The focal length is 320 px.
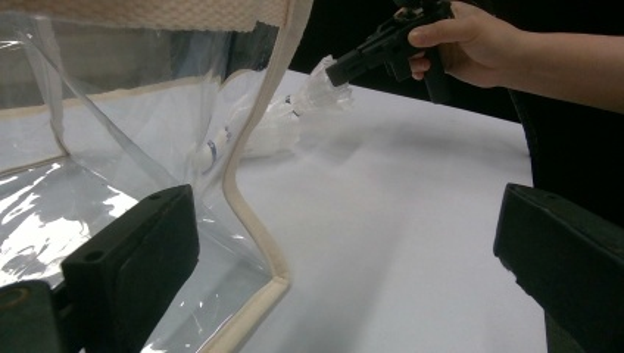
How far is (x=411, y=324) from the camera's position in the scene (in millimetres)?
171

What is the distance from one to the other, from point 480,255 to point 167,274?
0.221m

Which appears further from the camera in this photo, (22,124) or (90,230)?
(22,124)

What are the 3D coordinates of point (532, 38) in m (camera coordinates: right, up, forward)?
(0.223, 0.140, 0.322)

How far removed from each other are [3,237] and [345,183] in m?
0.243

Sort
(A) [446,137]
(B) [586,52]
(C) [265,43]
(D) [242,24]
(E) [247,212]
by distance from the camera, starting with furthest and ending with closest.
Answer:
(A) [446,137] > (B) [586,52] > (E) [247,212] > (C) [265,43] > (D) [242,24]

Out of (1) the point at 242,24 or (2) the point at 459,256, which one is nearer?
(1) the point at 242,24

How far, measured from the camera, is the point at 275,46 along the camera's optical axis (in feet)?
0.446

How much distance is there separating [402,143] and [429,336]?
26.5 centimetres

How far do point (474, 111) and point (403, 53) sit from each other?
29.5 cm

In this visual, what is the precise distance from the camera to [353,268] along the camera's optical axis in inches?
8.00

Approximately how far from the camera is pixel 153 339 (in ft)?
0.487

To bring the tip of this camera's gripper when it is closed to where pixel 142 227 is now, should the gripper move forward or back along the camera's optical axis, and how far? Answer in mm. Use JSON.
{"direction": "back", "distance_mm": 46}

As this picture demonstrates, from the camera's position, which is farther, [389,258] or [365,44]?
[365,44]

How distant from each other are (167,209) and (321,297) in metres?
0.127

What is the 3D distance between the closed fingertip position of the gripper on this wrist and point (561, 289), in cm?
6.5

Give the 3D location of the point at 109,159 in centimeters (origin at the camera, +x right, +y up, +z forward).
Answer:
(-18.3, 1.6, 28.7)

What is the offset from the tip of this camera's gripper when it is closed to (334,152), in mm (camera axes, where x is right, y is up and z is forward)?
(15, 34, 235)

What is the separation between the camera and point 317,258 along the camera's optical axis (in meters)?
0.207

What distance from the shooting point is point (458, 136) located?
0.441m

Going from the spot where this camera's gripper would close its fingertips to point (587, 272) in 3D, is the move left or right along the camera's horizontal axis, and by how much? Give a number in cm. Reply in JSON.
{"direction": "right", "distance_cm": 4.6}

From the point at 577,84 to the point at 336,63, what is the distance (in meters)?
0.250

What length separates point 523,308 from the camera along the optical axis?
0.623 feet

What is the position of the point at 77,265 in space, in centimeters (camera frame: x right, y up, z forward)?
(-4.0, -1.5, 5.4)

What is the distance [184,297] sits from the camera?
17.0 cm

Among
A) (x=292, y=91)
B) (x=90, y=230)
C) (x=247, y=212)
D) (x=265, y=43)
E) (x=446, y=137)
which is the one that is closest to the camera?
(x=265, y=43)

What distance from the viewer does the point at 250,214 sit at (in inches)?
7.27
